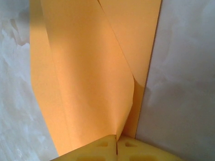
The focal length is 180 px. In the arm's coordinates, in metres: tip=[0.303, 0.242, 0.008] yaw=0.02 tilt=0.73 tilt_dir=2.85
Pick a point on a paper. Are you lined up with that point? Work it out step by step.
Paper: at (88, 56)
Where the gripper would land, going straight down: (117, 143)
Error right in the picture ≈ -0.014 m
Error up in the picture ≈ 0.045 m
Picture right, in the arm's axes = (cos(yaw), sin(yaw)) = (cos(0.02), sin(0.02)) = (1.000, 0.020)
Picture up, in the arm's axes = (-sin(yaw), cos(yaw)) = (-0.020, 1.000)
Move = error right * picture right + error up * picture up = -0.014 * (1.000, 0.020) + 0.045 * (-0.020, 1.000) = (-0.015, 0.045) m
New position = tip + move = (0.303, 0.242) + (-0.015, 0.045) = (0.288, 0.287) m
Distance to move = sqrt((-0.015)^2 + 0.045^2) = 0.047 m
Lined up (within 0.02 m)? 0.047 >= 0.02, so no
